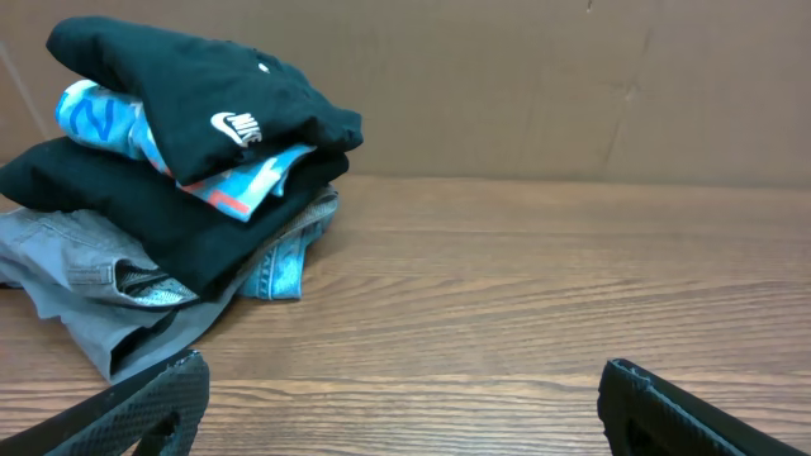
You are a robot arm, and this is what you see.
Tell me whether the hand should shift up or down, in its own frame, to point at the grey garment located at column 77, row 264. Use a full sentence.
In gripper coordinates, the vertical direction toward the grey garment located at column 77, row 264 is down.
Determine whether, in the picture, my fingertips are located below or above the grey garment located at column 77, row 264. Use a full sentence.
The fingertips appear below the grey garment located at column 77, row 264 in the picture.
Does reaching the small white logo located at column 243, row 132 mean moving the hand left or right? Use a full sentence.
With the gripper as reference, the small white logo located at column 243, row 132 sits to the left.
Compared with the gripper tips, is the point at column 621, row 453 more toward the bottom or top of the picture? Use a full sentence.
The point at column 621, row 453 is nearer the bottom of the picture than the gripper tips.
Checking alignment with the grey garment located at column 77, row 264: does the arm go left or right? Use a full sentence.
To line up with the grey garment located at column 77, row 264, the gripper must shift left.
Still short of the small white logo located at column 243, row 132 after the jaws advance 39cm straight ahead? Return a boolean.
false
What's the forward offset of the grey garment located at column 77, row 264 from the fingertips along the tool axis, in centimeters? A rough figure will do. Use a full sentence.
Projected onto the approach axis, the distance from the fingertips to the grey garment located at column 77, row 264 comes to 16cm.
